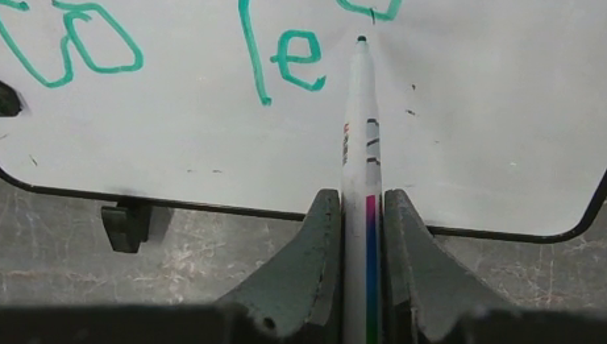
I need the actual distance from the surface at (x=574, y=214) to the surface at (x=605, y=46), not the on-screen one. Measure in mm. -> Roughly 93 mm.
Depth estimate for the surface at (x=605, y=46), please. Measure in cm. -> Roughly 18.1 cm.
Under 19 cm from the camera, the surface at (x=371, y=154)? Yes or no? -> Yes.
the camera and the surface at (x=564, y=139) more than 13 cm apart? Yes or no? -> Yes.
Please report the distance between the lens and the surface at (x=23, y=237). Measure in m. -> Roughly 0.338 m.
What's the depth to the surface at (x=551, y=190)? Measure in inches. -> Roughly 9.4 in.
